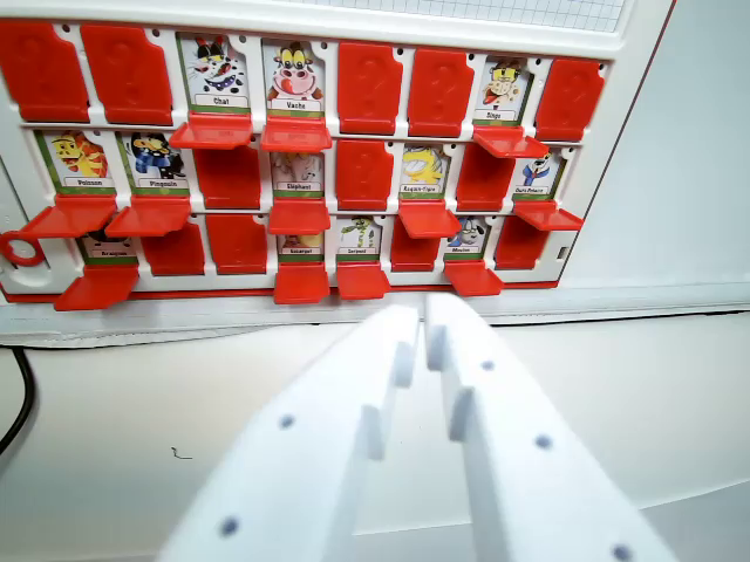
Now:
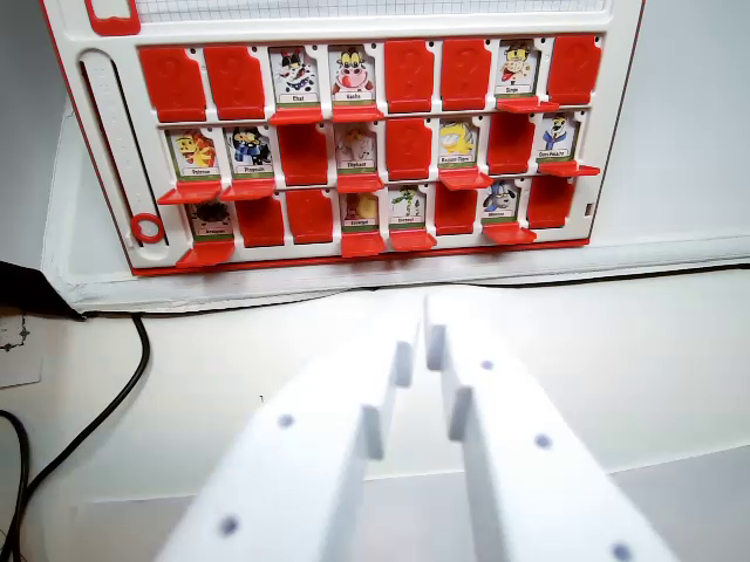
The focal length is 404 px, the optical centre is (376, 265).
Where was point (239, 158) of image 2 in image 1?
[142, 169]
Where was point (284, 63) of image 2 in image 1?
[200, 54]
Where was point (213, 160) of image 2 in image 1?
[106, 170]
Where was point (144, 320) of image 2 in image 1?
[29, 354]
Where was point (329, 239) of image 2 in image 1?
[262, 270]
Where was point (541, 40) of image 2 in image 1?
[537, 61]
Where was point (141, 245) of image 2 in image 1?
[15, 267]
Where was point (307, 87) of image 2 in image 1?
[233, 88]
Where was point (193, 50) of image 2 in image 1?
[67, 28]
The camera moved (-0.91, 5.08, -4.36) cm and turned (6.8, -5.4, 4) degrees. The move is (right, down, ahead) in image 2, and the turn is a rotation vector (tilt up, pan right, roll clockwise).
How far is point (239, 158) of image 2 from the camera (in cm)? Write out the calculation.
Same point in image 1: (142, 169)
Lens distortion: small
With the camera's turn undone = (142, 169) rotated by (-6.8, 5.4, -4) degrees = (190, 236)
Disparity in y = 236 - 158 = 78 px
Pixels from centre = 236 - 265 = -29 px
Depth = (focal length · move down - pixels from centre · move ahead) / disparity = (404 · 5.08 - (-29) · (-4.36)) / 78 = (2052.32 - 126.44) / 78 = 1925.88 / 78 = 24.7 cm
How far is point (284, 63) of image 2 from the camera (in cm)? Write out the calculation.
Same point in image 1: (200, 54)
Lens distortion: small
With the camera's turn undone = (200, 54) rotated by (-6.8, 5.4, -4) degrees = (240, 128)
Disparity in y = 128 - 63 = 65 px
Pixels from centre = 128 - 265 = -137 px
Depth = (focal length · move down - pixels from centre · move ahead) / disparity = (404 · 5.08 - (-137) · (-4.36)) / 65 = (2052.32 - 597.32) / 65 = 1455 / 65 = 22.4 cm
